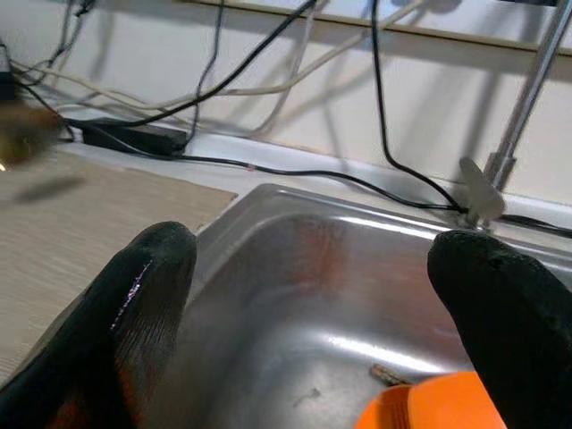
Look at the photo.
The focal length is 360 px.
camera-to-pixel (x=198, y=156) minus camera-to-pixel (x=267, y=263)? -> 12.0cm
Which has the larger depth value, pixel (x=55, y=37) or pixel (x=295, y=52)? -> pixel (x=55, y=37)
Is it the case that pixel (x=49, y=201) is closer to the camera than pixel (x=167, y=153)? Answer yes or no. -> yes
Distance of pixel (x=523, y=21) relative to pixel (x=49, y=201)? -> 49.9cm
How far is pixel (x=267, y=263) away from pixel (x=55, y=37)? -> 47.5cm
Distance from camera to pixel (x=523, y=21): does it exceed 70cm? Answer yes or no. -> no
